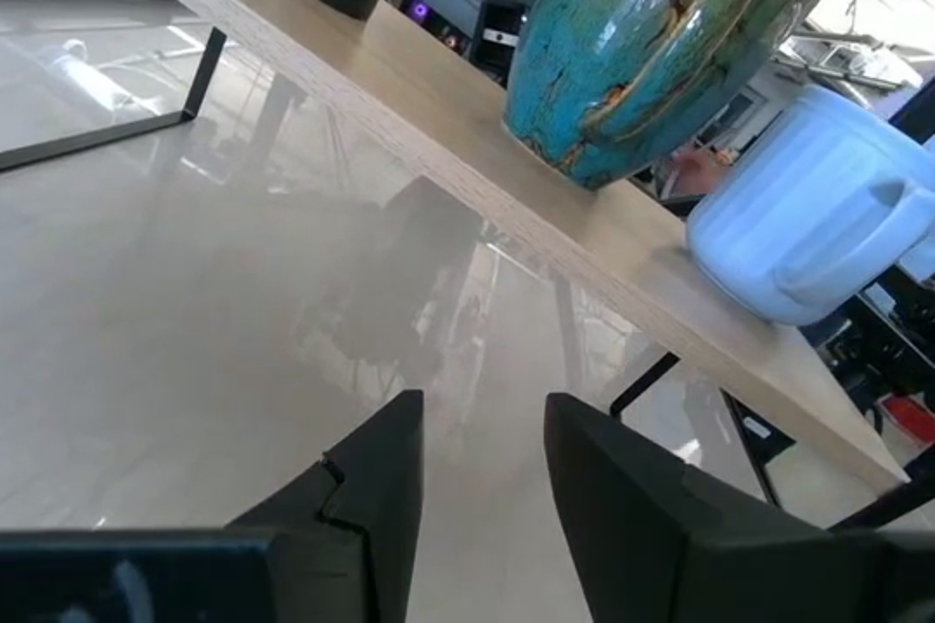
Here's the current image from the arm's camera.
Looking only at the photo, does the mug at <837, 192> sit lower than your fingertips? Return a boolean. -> False
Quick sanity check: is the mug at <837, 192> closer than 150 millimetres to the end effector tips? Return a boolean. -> False
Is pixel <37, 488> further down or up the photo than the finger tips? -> Down
